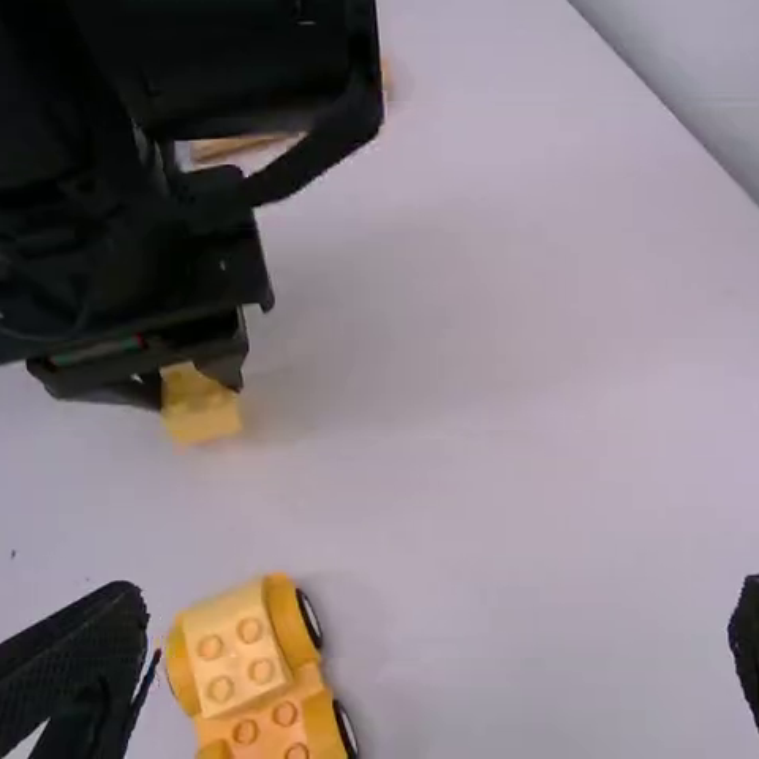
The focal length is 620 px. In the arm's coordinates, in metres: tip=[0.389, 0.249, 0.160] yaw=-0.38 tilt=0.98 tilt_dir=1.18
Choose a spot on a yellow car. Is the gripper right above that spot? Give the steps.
Yellow car: at (261, 677)
Spot straight below the gripper: (438, 700)
Gap right in the image ≈ -0.067 m
Gap up in the image ≈ 0.006 m
Image right, in the arm's axes = (cos(yaw), sin(yaw)) = (cos(-0.38), sin(-0.38)) = (0.929, -0.371)
Image up, in the arm's axes = (-sin(yaw), cos(yaw)) = (0.371, 0.929)
Move = gap right × image right + gap up × image up = -0.067 × (0.929, -0.371) + 0.006 × (0.371, 0.929) = (-0.060, 0.030) m
New position = tip + move = (0.389, 0.249) + (-0.060, 0.030) = (0.329, 0.279) m
Length of the move = √((-0.060)² + 0.030²) = 0.067 m
Lined up (within 0.02 m)? 0.067 ≥ 0.02, so no
